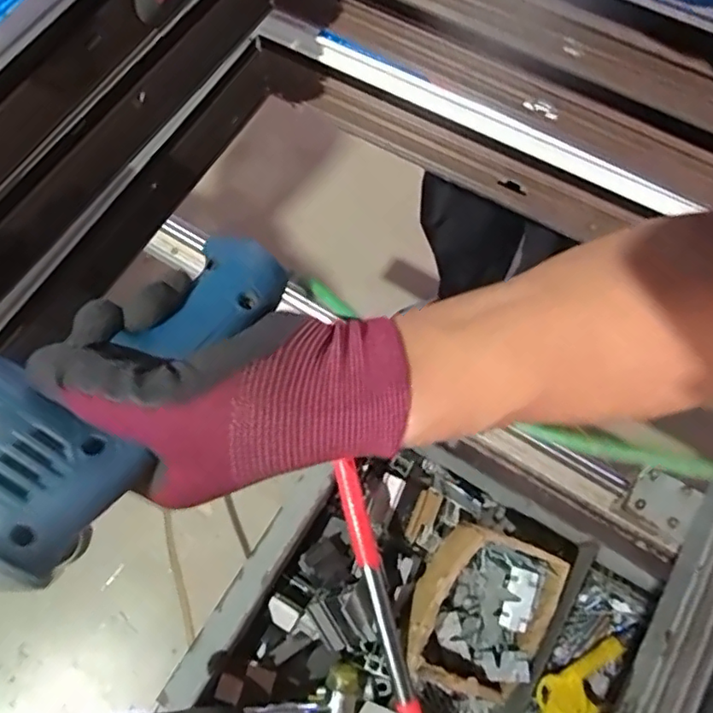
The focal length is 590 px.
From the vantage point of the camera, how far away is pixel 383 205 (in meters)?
1.458

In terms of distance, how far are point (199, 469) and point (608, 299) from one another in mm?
194

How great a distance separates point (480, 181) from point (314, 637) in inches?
21.84

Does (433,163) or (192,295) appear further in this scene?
(433,163)

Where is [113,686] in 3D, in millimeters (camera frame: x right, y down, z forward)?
(-491, 669, 1160)

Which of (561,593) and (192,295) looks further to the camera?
(561,593)

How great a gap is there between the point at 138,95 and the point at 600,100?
356mm

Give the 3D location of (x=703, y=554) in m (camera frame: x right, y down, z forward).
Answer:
(0.283, 0.162, 0.492)

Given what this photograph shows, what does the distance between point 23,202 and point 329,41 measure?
0.286 m

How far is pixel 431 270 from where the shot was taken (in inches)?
57.77

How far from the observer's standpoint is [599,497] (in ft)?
1.928

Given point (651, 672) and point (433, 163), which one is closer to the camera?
point (651, 672)

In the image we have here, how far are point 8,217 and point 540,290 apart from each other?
0.365 meters

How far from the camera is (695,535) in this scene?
527mm

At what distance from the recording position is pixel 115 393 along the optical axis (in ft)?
0.712

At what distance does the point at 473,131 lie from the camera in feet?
1.696

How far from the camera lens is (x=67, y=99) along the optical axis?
40.2cm

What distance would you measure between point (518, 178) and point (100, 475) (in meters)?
0.428

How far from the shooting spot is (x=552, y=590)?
686 mm

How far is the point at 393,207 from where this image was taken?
57.70 inches

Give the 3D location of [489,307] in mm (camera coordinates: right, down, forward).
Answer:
(62, -23, 278)

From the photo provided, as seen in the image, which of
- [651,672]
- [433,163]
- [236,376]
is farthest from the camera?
[433,163]

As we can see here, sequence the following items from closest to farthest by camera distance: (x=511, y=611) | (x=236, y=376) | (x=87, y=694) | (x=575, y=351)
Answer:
(x=236, y=376)
(x=575, y=351)
(x=511, y=611)
(x=87, y=694)
